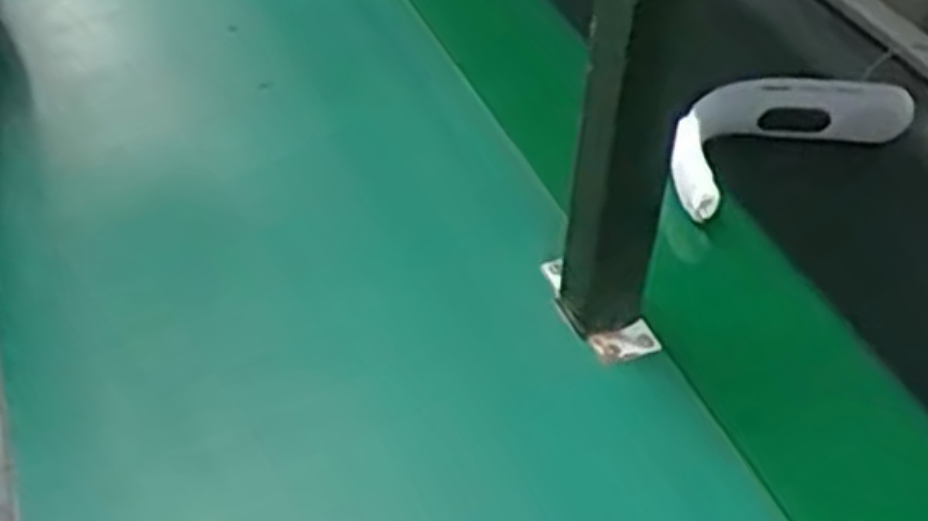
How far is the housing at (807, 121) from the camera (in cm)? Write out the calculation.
Edge pixels: (674, 191), (906, 90)
Real size ≈ 19.8 cm
Size in pixels = sqrt((906 - 674)^2 + (191 - 90)^2) = 253 px
Focal length ≈ 1090 px
Depth = focal length * real size / size in pixels = 1090 * 19.8 / 253 = 85.3 cm
